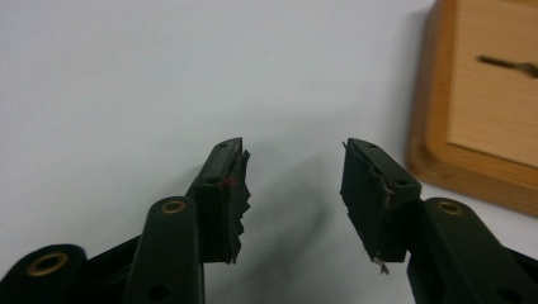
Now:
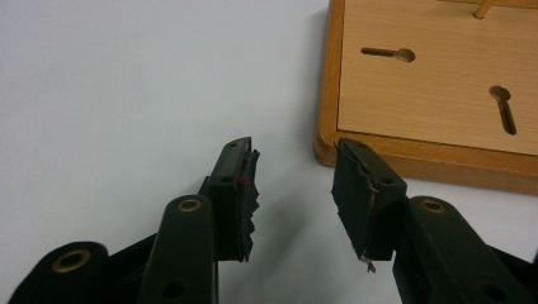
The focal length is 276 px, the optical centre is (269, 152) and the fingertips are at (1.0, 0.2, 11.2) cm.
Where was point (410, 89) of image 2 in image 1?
[535, 109]
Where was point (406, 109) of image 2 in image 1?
[530, 131]
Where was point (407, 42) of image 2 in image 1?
[532, 56]
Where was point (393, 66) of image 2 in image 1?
[515, 80]
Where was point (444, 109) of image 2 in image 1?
out of view
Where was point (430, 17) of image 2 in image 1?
out of view
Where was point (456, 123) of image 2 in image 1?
out of view
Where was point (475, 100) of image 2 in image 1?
out of view
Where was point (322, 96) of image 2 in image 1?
[429, 103]
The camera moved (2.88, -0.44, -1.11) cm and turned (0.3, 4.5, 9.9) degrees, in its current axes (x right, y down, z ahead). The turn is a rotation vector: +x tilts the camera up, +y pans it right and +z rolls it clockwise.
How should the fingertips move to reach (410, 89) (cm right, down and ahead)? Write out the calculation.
Match in image 1: (535, 109)
Lens distortion: small
Without the rotation = (535, 109) rotated by (-0.3, -4.5, -9.9) degrees = (486, 73)
Disparity in x = 486 - 410 = 76 px
Pixels from centre = 486 - 269 = 217 px
Depth = (focal length · move right - pixels from centre · move ahead) / disparity = (276 · 2.88 - 217 · (-1.11)) / 76 = (794.88 - (-240.87)) / 76 = 1035.75 / 76 = 13.6 cm
Right of the camera = (x - centre x) · depth / focal length = (410 - 269) · 13.6 / 276 = 6.9 cm
Down from the camera = (y - centre y) · depth / focal length = (89 - 152) · 13.6 / 276 = -3.1 cm
Offset = (right, down, depth) - fingertips = (6.9, -3.1, 13.6) - (1.0, 0.2, 11.2) = (5.9, -3.3, 2.4) cm
Between the fingers? no
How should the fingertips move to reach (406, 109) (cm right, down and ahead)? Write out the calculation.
Match in image 1: (530, 131)
Lens distortion: small
Without the rotation = (530, 131) rotated by (-0.3, -4.5, -9.9) degrees = (485, 94)
Disparity in x = 485 - 406 = 79 px
Pixels from centre = 485 - 269 = 216 px
Depth = (focal length · move right - pixels from centre · move ahead) / disparity = (276 · 2.88 - 216 · (-1.11)) / 79 = (794.88 - (-239.76)) / 79 = 1034.64 / 79 = 13.1 cm
Right of the camera = (x - centre x) · depth / focal length = (406 - 269) · 13.1 / 276 = 6.5 cm
Down from the camera = (y - centre y) · depth / focal length = (109 - 152) · 13.1 / 276 = -2.0 cm
Offset = (right, down, depth) - fingertips = (6.5, -2.0, 13.1) - (1.0, 0.2, 11.2) = (5.5, -2.2, 1.9) cm
Between the fingers? no
